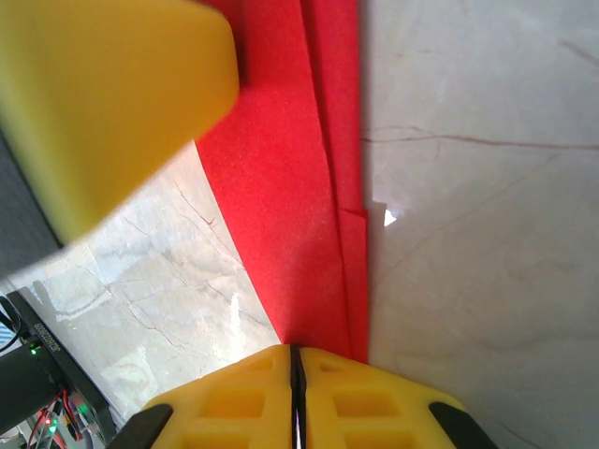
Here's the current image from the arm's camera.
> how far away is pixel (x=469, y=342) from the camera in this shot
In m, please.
Around 0.061 m.
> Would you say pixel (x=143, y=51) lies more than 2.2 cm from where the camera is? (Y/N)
Y.
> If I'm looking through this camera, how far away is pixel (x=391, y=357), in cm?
Around 7.3 cm.
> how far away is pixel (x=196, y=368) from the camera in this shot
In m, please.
Around 0.143 m.
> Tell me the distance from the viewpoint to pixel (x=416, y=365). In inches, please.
Around 2.8 in.
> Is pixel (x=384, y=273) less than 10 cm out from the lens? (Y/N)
Y.
